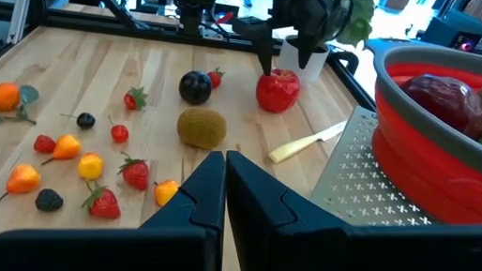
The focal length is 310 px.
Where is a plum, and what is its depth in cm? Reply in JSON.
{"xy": [444, 95], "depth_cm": 21.7}
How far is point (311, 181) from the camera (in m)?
0.43
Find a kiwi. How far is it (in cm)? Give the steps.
Position in the image: (202, 122)
Edge pixels: (177, 121), (225, 133)
Apparent size = √((225 - 177)² + (133 - 121)²) = 49 px
True size ≈ 7.1 cm
Depth = focal length · true size / apparent size = 310 · 7.1 / 49 = 44.9 cm
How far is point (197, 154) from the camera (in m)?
0.44
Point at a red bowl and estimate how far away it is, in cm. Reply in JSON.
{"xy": [440, 167], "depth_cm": 18.4}
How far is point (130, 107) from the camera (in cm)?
49.9
